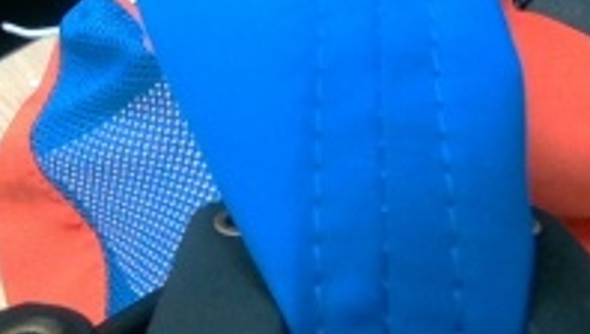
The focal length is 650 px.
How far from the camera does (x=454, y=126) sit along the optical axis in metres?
0.066

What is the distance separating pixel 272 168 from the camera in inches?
2.70

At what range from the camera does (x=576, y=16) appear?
1632mm

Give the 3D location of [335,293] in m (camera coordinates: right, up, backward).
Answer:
(0.004, -0.012, -0.066)

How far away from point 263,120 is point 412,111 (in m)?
0.016

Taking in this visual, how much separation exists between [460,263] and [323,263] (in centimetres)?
1.3

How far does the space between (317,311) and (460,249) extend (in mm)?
15

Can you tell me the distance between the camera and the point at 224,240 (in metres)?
0.080

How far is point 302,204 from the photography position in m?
0.067

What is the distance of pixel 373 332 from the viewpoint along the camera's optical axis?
0.066m

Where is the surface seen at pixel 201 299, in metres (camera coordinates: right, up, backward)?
(-0.010, -0.014, -0.070)

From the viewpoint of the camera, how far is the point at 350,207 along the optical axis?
66 millimetres

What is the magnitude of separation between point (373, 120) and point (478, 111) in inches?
0.42

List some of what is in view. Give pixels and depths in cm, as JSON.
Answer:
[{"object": "brim", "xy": [344, 34], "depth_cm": 6.7}]

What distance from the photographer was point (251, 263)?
2.98 inches
